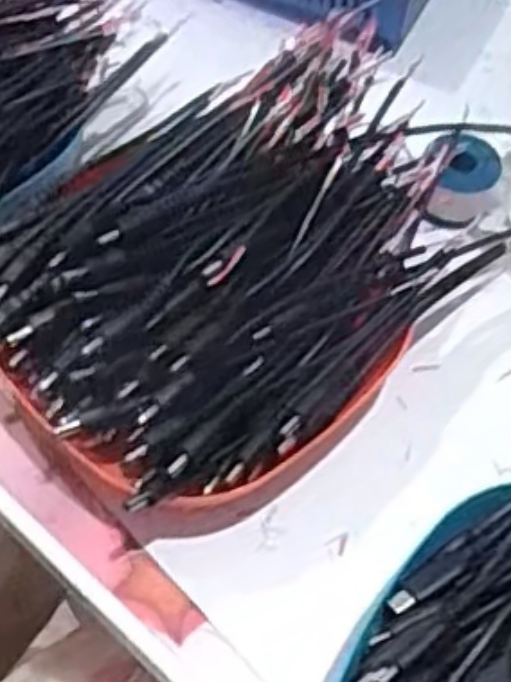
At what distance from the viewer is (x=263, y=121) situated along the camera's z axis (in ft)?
1.199

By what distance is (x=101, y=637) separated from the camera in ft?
1.377

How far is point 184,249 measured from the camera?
0.332 metres

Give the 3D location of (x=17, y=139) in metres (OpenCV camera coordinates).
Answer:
(-0.091, -0.077, 0.381)

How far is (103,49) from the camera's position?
403mm

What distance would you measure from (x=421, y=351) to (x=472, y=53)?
170mm

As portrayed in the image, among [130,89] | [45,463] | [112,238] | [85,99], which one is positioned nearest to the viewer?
[112,238]

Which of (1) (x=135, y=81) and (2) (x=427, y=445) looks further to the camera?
(1) (x=135, y=81)

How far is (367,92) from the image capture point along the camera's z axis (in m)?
0.392

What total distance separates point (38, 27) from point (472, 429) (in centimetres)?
23.2

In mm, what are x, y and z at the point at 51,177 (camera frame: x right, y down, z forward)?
(-77, -61, 376)

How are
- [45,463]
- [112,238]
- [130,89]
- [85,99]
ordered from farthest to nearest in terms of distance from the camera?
1. [130,89]
2. [85,99]
3. [45,463]
4. [112,238]

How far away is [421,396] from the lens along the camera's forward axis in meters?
0.378

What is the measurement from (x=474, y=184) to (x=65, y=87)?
0.164 m

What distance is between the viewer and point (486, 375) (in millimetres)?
383

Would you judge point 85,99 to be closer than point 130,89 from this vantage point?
Yes

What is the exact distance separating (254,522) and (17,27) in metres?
0.220

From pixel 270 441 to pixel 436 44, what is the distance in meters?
0.245

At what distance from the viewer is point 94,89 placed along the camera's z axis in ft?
1.318

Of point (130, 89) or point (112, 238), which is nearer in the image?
point (112, 238)

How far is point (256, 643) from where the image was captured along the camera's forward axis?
0.323 m

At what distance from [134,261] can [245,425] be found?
63 millimetres

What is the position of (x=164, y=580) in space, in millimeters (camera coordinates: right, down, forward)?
(-30, 78, 332)
